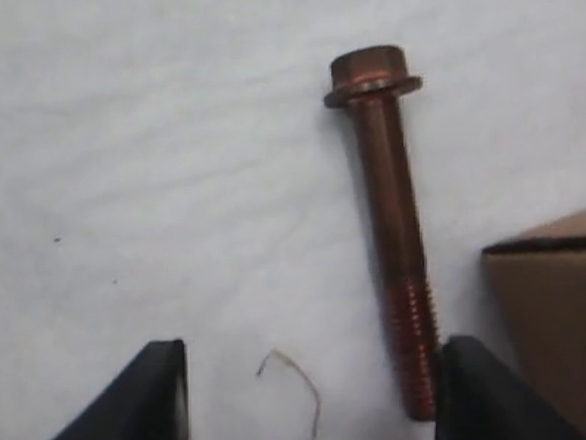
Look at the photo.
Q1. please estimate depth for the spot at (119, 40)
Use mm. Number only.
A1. 147

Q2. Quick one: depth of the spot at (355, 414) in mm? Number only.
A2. 151

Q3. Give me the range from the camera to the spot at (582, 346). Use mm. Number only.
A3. 121

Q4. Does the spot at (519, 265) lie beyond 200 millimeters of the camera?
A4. No

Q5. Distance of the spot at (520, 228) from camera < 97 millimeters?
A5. No

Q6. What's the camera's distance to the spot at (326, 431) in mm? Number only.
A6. 150

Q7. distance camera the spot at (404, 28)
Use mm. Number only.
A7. 154

